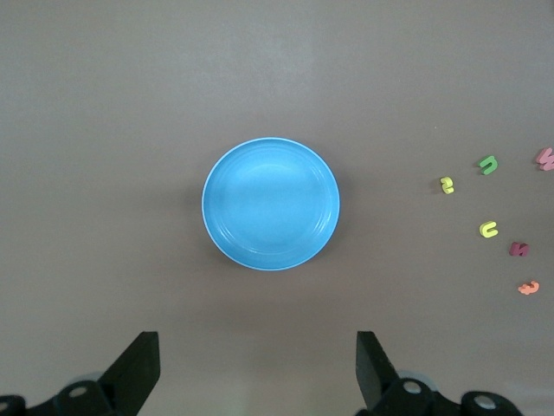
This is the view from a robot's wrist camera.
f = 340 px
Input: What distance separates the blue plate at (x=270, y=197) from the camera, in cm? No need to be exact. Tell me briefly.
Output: Somewhere near 49 cm.
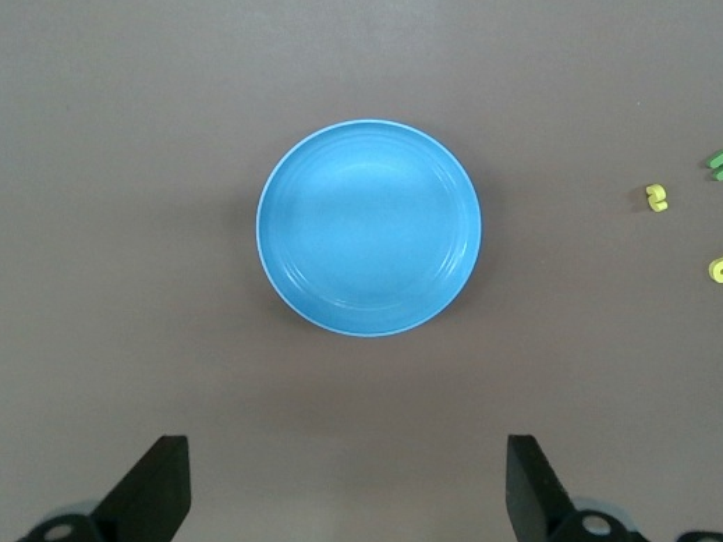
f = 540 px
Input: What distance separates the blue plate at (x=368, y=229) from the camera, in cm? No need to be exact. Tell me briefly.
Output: Somewhere near 49 cm.
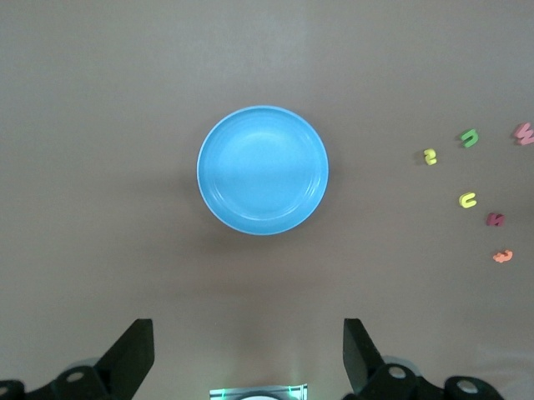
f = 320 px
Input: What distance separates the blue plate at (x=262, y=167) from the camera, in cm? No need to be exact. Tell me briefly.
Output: Somewhere near 50 cm.
